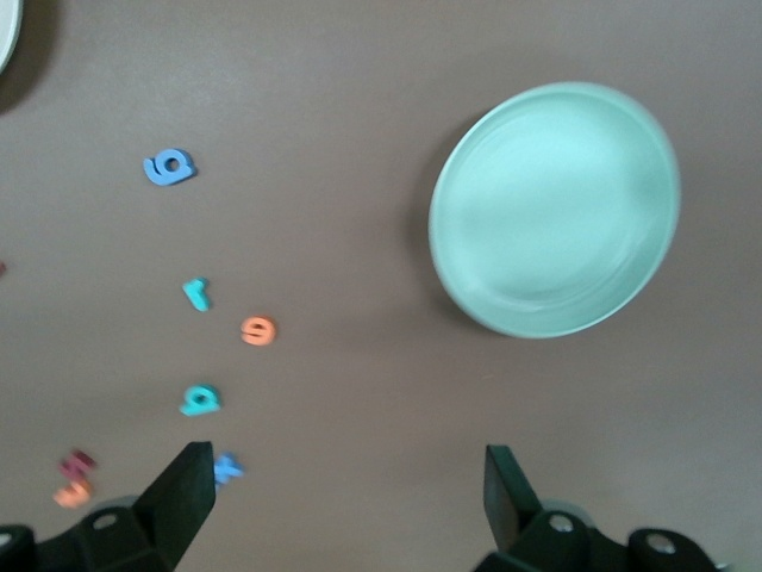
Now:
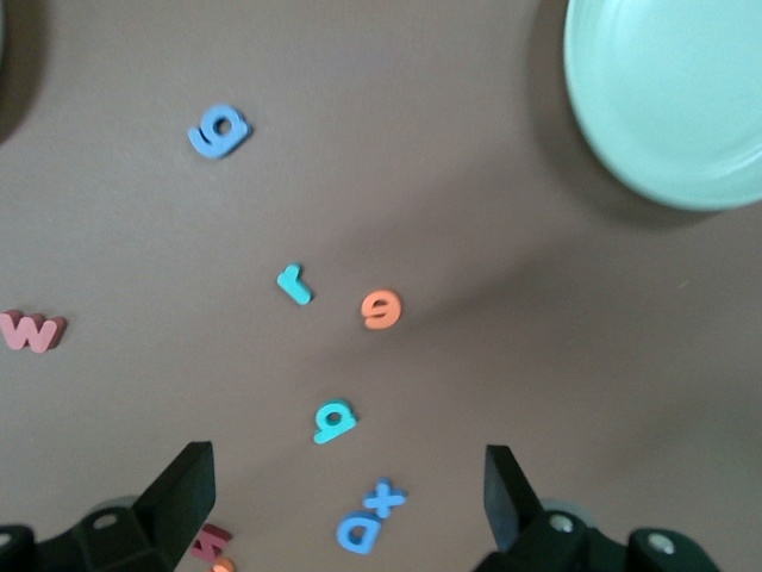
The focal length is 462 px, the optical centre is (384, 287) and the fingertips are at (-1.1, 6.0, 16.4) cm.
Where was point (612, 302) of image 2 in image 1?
[434, 372]
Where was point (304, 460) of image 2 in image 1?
[168, 423]
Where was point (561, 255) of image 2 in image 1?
[404, 328]
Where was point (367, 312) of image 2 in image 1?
[247, 330]
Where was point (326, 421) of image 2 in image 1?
[195, 400]
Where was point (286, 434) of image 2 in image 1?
[159, 400]
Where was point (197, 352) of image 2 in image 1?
[106, 319]
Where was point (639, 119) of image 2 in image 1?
[479, 251]
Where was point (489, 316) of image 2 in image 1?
[341, 358]
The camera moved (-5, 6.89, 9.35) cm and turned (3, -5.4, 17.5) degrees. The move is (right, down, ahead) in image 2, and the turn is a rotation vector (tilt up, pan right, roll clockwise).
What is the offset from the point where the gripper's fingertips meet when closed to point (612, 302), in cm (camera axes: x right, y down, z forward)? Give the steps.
Same point in image 1: (434, 372)
Lens distortion: small
Corrected for the turn = (434, 372) rotated by (-3, 5.4, -17.5) degrees = (507, 372)
Parallax in x = 507 − 612 = -105 px
Pixels from centre = 507 − 384 = 123 px
Depth = (focal length × move right − pixels from centre × move ahead) / parallax = (462 × (-5) − 123 × 9.35) / (-105) = (-2310 − 1150.05) / (-105) = -3460.05 / (-105) = 33.0 cm
Right of the camera = (x − centre x) × depth / focal length = (612 − 384) × 33.0 / 462 = 16.3 cm
Down from the camera = (y − centre y) × depth / focal length = (302 − 287) × 33.0 / 462 = 1.1 cm
Offset = (right, down, depth) − fingertips = (16.3, 1.1, 33.0) − (-1.1, 6.0, 16.4) = (17.4, -4.9, 16.6) cm
Between the fingers? no
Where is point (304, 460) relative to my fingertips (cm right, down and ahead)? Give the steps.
Same point in image 1: (168, 423)
Lens distortion: small
Corrected for the turn = (168, 423) rotated by (-3, 5.4, -17.5) degrees = (268, 496)
Parallax in x = 268 − 304 = -36 px
Pixels from centre = 268 − 384 = -116 px
Depth = (focal length × move right − pixels from centre × move ahead) / parallax = (462 × (-5) − (-116) × 9.35) / (-36) = (-2310 − (-1084.6)) / (-36) = -1225.4 / (-36) = 34.0 cm
Right of the camera = (x − centre x) × depth / focal length = (304 − 384) × 34.0 / 462 = -5.9 cm
Down from the camera = (y − centre y) × depth / focal length = (460 − 287) × 34.0 / 462 = 12.7 cm
Offset = (right, down, depth) − fingertips = (-5.9, 12.7, 34.0) − (-1.1, 6.0, 16.4) = (-4.8, 6.7, 17.6) cm
Between the fingers? no
